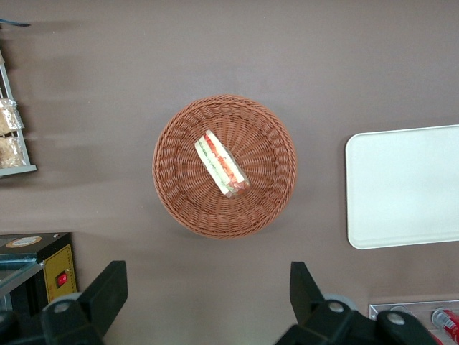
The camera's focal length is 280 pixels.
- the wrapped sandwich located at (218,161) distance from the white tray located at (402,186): 428mm
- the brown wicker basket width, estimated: 292mm
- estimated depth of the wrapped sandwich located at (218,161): 528mm
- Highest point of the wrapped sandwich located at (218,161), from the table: 126mm
